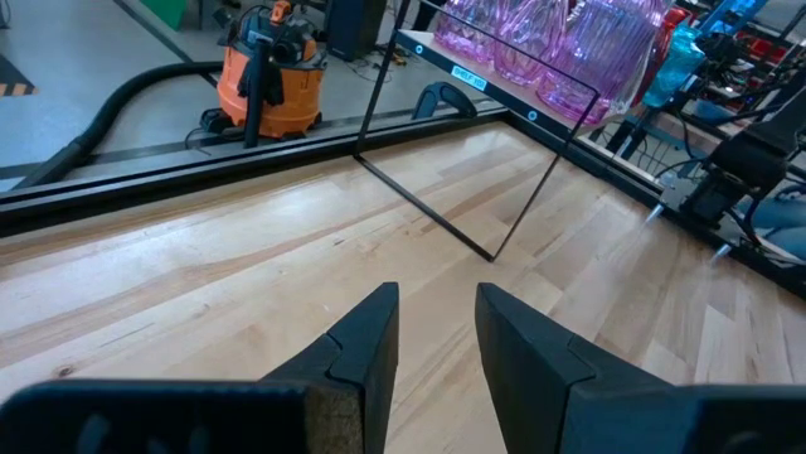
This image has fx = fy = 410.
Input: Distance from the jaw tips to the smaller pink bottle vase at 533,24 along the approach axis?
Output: around 29.7 centimeters
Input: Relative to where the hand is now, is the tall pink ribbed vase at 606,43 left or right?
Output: right
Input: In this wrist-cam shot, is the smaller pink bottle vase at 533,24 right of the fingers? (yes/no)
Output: yes
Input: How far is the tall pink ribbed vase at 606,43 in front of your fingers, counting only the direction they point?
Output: around 26.1 centimeters
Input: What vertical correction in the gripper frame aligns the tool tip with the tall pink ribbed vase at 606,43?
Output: 8.6 centimeters up
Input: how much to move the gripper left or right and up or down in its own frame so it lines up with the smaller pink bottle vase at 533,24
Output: 10.0 centimeters right / 10.4 centimeters up
